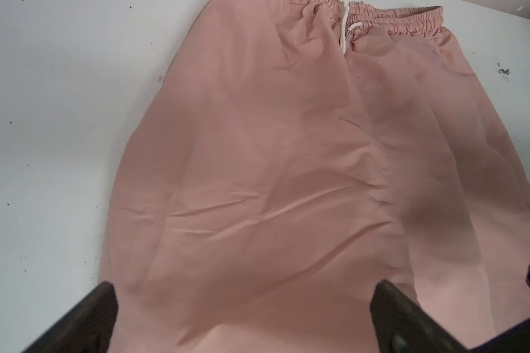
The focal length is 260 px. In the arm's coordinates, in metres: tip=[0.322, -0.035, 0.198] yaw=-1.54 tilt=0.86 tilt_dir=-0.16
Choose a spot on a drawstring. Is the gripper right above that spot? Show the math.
Drawstring: pixel (344, 14)
Where the gripper would land: (201, 271)
Error right in the picture ≈ 0.202 m
Error up in the picture ≈ 0.337 m
Picture right, in the arm's axes = (cos(yaw), sin(yaw)) = (cos(-1.54), sin(-1.54)) = (0.031, -1.000)
Picture up, in the arm's axes = (-sin(yaw), cos(yaw)) = (1.000, 0.031)
Move = error right · picture right + error up · picture up = 0.202 · (0.031, -1.000) + 0.337 · (1.000, 0.031) = (0.343, -0.192) m
Goal = tip + move = (0.322, -0.035) + (0.343, -0.192) = (0.665, -0.227) m
Distance to move = √(0.343² + (-0.192)²) = 0.393 m
Lined up (within 0.02 m)? 0.393 ≥ 0.02, so no
